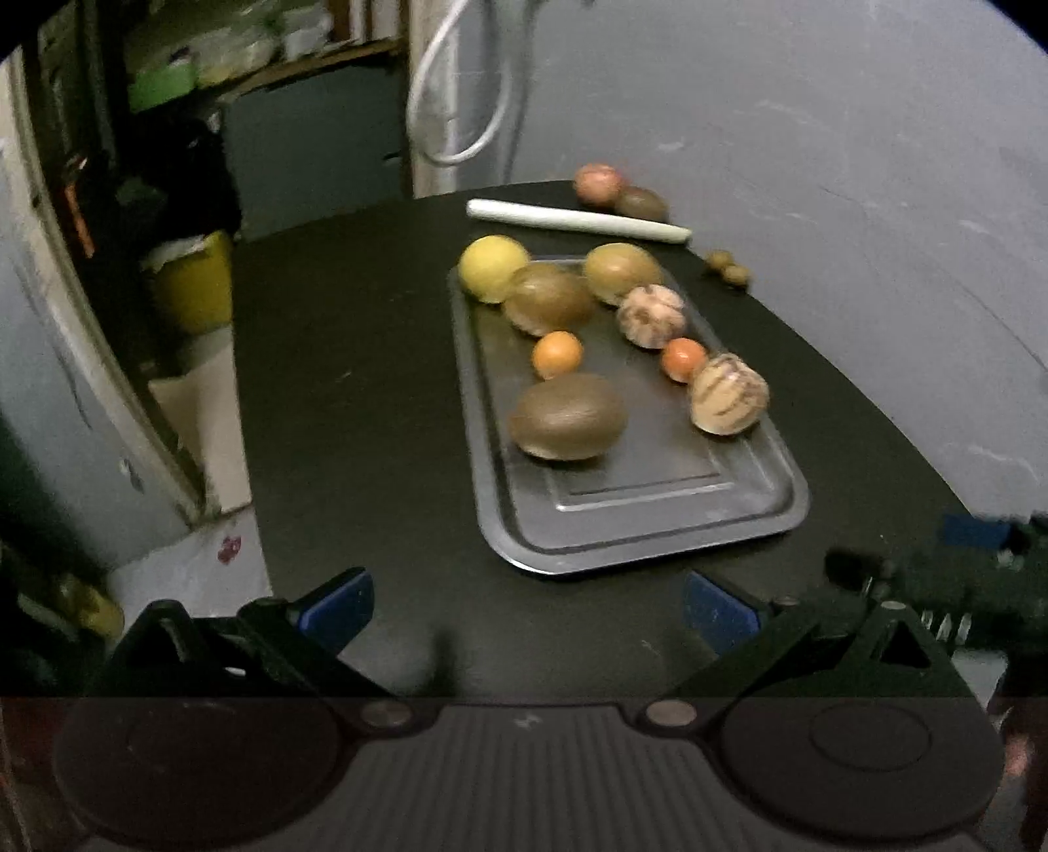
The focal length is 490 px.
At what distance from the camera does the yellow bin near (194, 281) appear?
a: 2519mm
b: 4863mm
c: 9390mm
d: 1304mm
d: 1304mm
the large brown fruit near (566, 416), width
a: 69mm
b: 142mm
a: 69mm
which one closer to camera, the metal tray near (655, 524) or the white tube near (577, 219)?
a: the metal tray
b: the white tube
a: the metal tray
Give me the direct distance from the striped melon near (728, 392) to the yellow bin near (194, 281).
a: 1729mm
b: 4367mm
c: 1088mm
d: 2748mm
a: 1729mm
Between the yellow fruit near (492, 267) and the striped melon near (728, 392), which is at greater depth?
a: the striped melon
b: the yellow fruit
b: the yellow fruit
